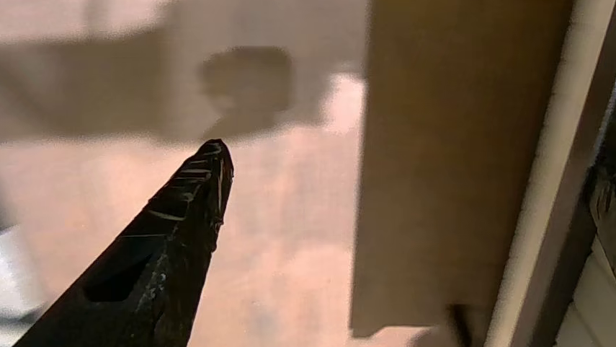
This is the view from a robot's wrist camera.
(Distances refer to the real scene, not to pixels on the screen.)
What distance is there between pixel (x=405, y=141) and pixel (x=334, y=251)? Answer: 13.9 cm
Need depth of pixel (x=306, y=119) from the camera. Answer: 41.1 cm
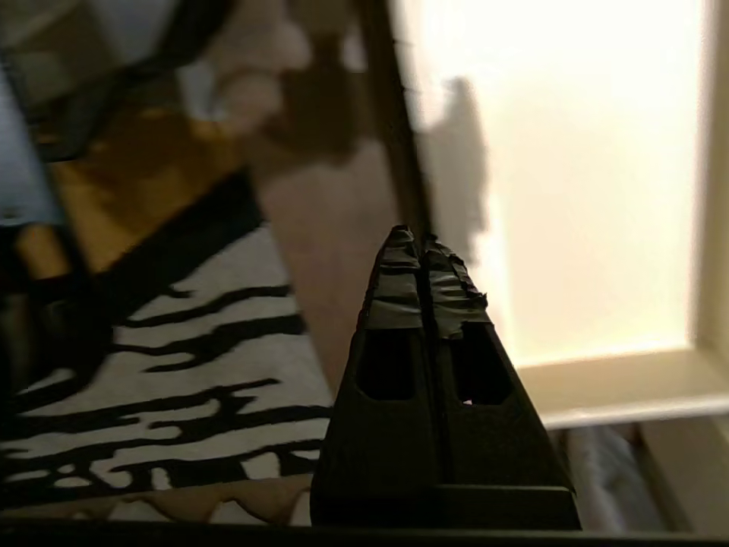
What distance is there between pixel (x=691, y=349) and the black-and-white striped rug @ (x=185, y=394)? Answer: 78.1 cm
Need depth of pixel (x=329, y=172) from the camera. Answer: 68.7 cm
